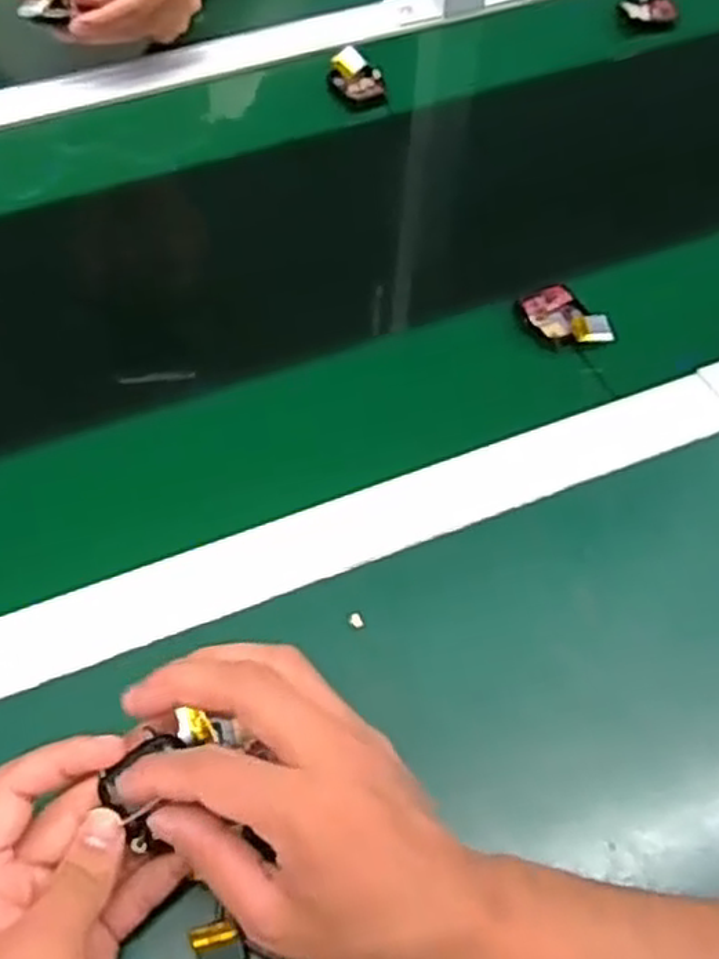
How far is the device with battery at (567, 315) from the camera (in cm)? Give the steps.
Edge pixels: (538, 291), (611, 343)
Real span ≈ 5.5 cm
Span in pixels = √((611 - 538)² + (343 - 291)²) = 90 px
Focal length ≈ 910 px
Distance = focal length × real span / span in pixels = 910 × 5.5 / 90 = 55.6 cm
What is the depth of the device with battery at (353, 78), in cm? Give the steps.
Edge pixels: (352, 45), (352, 109)
Real span ≈ 5.0 cm
Span in pixels = 109 - 45 = 64 px
Distance = focal length × real span / span in pixels = 910 × 5.0 / 64 = 71.1 cm
